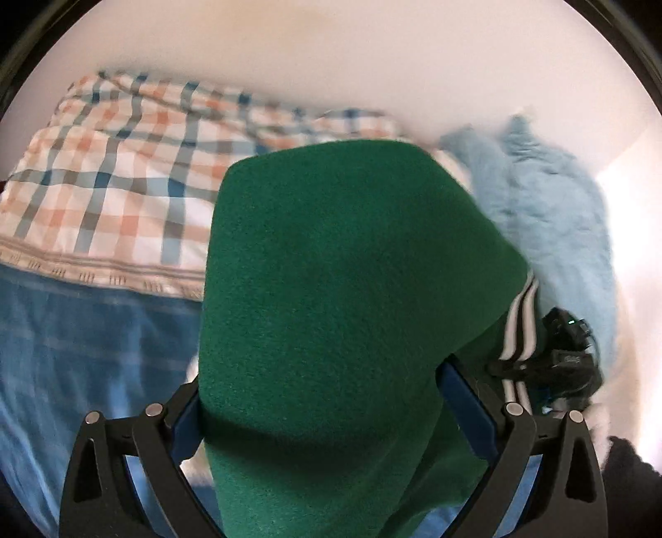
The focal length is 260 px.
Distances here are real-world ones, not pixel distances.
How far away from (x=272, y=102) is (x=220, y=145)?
8.39 inches

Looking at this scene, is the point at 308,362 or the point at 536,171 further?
the point at 536,171

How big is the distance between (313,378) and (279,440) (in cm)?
3.1

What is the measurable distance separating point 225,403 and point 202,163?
346mm

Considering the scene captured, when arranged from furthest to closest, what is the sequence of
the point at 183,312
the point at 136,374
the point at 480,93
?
the point at 480,93 > the point at 183,312 > the point at 136,374

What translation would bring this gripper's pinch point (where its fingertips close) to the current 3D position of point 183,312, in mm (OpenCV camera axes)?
(-160, -1, 104)

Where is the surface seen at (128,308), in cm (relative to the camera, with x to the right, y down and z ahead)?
(-21.8, 2.9, 20.3)

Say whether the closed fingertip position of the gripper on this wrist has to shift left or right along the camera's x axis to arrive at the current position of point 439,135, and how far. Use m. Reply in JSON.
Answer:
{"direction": "right", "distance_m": 0.330}

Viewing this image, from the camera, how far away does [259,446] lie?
8.3 centimetres

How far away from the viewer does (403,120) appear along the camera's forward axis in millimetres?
609

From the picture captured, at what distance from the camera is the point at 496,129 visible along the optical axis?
24.75 inches

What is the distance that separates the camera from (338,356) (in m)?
0.088

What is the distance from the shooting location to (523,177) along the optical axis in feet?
1.942

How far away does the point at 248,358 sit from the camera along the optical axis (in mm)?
85

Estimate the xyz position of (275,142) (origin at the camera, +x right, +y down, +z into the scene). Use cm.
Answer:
(-10.5, -24.2, 39.0)

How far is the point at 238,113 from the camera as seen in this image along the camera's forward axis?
0.383 metres

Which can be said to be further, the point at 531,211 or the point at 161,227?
the point at 531,211

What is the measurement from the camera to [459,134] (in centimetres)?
64.0

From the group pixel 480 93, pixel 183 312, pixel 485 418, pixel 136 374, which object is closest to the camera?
pixel 485 418

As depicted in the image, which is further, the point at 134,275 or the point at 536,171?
the point at 536,171

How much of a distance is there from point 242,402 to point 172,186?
1.030ft

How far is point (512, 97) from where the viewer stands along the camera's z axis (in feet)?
1.615

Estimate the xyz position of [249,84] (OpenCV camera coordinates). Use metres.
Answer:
(-0.205, -0.468, 0.448)

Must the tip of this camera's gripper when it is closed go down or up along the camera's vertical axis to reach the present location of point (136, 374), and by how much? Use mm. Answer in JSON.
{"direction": "down", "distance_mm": 58}

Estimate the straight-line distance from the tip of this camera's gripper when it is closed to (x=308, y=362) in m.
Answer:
0.045

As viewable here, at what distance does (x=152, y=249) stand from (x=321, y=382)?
10.48 inches

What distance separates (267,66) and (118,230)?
0.486 metres
